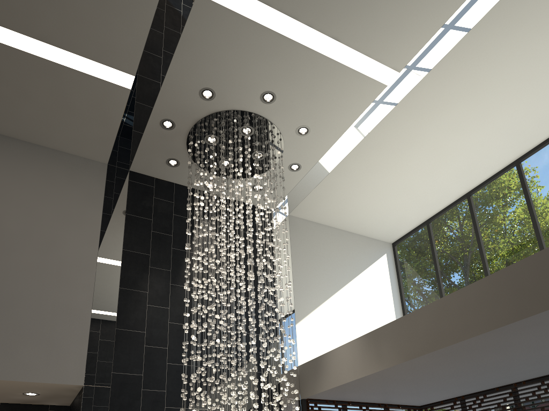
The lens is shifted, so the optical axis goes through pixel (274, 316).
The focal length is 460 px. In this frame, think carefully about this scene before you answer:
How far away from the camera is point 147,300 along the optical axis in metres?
6.04

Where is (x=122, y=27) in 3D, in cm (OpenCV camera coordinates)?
(-151, -288, 460)

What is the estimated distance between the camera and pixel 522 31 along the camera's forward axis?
4828mm

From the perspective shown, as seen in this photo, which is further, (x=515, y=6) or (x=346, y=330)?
(x=346, y=330)

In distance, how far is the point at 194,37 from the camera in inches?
186

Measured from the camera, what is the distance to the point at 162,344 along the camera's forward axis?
5.94 m

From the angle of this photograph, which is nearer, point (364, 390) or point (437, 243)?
point (364, 390)

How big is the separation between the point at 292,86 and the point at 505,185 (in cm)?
363

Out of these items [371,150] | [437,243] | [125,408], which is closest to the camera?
[125,408]

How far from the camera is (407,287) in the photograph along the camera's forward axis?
837 cm

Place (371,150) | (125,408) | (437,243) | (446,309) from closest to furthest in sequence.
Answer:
(446,309) < (125,408) < (371,150) < (437,243)

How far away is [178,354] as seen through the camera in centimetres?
600

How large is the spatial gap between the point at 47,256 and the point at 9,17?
2449 millimetres

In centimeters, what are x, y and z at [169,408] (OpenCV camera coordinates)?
(-130, 113, 570)

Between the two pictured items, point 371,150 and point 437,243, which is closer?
point 371,150

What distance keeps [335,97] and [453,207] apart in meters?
3.21

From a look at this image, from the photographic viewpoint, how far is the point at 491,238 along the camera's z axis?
6.95m

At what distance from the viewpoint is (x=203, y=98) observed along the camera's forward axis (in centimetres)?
546

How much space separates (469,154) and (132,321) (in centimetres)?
521

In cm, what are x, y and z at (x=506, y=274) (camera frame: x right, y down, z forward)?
(202, -36, 403)

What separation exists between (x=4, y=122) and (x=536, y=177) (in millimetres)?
7017

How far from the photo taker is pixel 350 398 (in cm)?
674

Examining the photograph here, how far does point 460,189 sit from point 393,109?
2.25 metres
